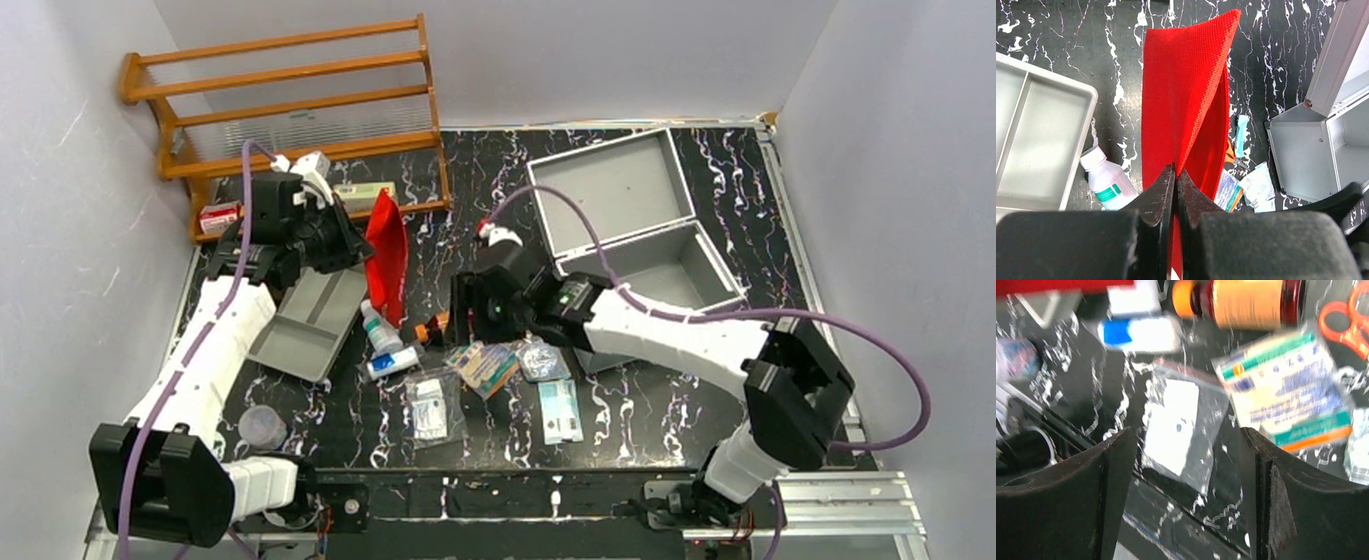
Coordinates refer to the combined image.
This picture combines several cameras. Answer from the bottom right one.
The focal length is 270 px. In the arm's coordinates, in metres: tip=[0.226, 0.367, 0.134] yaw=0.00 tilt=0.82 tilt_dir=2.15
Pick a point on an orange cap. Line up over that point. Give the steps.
Orange cap: at (1183, 298)
Where the gripper would land: (1248, 398)
Gap right in the image ≈ -0.048 m
Gap up in the image ≈ 0.081 m
Image right, in the arm's axes = (cos(yaw), sin(yaw)) = (cos(0.00), sin(0.00)) = (1.000, 0.000)
Image up, in the arm's axes = (-sin(yaw), cos(yaw)) = (0.000, 1.000)
Move = gap right × image right + gap up × image up = -0.048 × (1.000, 0.000) + 0.081 × (0.000, 1.000) = (-0.048, 0.081) m
New position = tip + move = (0.226, 0.367) + (-0.048, 0.081) = (0.178, 0.448) m
Distance to move = √((-0.048)² + 0.081²) = 0.094 m
Lined up before the move (within 0.02 m)? 0.094 ≥ 0.02, so no
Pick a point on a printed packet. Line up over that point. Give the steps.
Printed packet: at (1287, 387)
Where the gripper would land: (1248, 398)
Gap right in the image ≈ 0.032 m
Gap up in the image ≈ 0.013 m
Image right, in the arm's axes = (cos(yaw), sin(yaw)) = (cos(0.00), sin(0.00)) = (1.000, 0.000)
Image up, in the arm's axes = (-sin(yaw), cos(yaw)) = (0.000, 1.000)
Move = gap right × image right + gap up × image up = 0.032 × (1.000, 0.000) + 0.013 × (0.000, 1.000) = (0.032, 0.013) m
New position = tip + move = (0.226, 0.367) + (0.032, 0.013) = (0.258, 0.380) m
Distance to move = √(0.032² + 0.013²) = 0.035 m
Lined up before the move (within 0.02 m)? 0.035 ≥ 0.02, so no
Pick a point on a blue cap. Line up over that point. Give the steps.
Blue cap: at (1117, 332)
Where the gripper would land: (1248, 398)
Gap right in the image ≈ -0.123 m
Gap up in the image ≈ 0.055 m
Image right, in the arm's axes = (cos(yaw), sin(yaw)) = (cos(0.00), sin(0.00)) = (1.000, 0.000)
Image up, in the arm's axes = (-sin(yaw), cos(yaw)) = (0.000, 1.000)
Move = gap right × image right + gap up × image up = -0.123 × (1.000, 0.000) + 0.055 × (0.000, 1.000) = (-0.123, 0.055) m
New position = tip + move = (0.226, 0.367) + (-0.123, 0.055) = (0.103, 0.422) m
Distance to move = √((-0.123)² + 0.055²) = 0.135 m
Lined up before the move (within 0.02 m)? 0.135 ≥ 0.02, so no
